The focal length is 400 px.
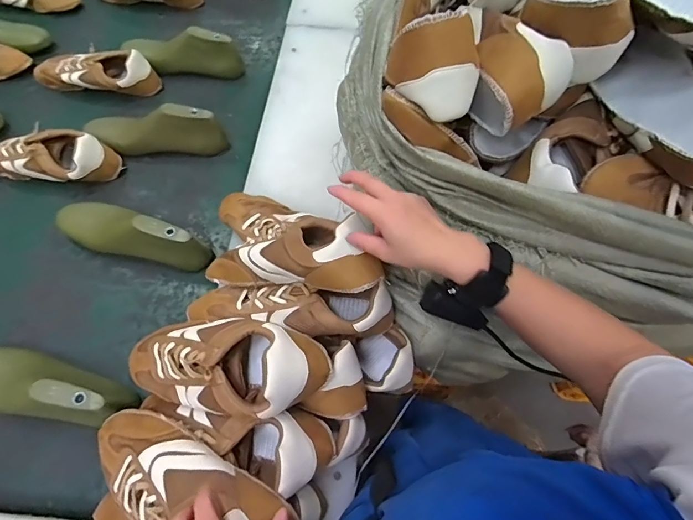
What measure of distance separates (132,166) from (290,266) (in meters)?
0.526

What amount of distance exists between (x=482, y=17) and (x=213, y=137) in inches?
21.93

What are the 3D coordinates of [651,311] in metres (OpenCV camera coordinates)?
(0.322, 0.054, 0.422)

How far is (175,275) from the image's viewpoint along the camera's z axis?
688 millimetres

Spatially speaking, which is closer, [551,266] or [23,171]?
[551,266]

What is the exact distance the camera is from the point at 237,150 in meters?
0.829

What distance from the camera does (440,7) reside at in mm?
480

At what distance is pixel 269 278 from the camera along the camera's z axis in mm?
508

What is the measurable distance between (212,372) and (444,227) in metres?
0.287

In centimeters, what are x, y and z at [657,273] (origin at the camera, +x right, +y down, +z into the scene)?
(31.2, 1.3, 40.1)

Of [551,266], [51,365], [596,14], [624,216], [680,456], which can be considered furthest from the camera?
[51,365]

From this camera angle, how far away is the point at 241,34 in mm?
1016

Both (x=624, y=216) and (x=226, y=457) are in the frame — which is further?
(x=226, y=457)

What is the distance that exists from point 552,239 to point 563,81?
156 mm

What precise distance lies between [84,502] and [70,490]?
27 millimetres

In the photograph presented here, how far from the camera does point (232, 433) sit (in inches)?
17.43

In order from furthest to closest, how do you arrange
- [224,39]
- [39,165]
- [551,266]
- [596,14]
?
1. [224,39]
2. [39,165]
3. [551,266]
4. [596,14]

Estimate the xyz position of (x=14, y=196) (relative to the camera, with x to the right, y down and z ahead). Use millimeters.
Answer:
(-642, -124, 773)

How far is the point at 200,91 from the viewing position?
91.2 cm

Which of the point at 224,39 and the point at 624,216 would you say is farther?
the point at 224,39

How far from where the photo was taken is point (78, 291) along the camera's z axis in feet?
2.217

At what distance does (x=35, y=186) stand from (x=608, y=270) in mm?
965

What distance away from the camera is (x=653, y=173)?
0.400 m
